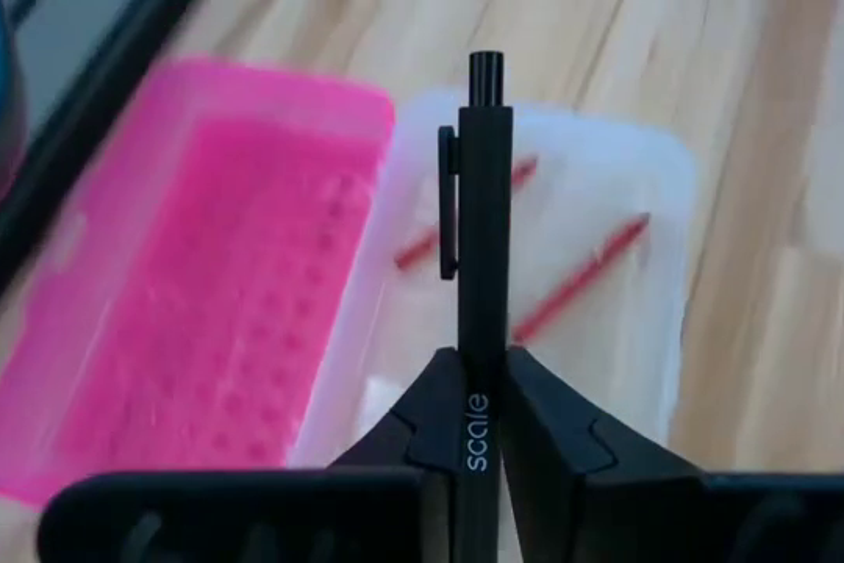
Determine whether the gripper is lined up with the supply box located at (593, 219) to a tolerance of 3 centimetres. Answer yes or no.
no

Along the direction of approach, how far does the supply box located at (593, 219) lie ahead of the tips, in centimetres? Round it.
15 centimetres

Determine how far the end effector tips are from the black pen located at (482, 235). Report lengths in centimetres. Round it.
3 centimetres

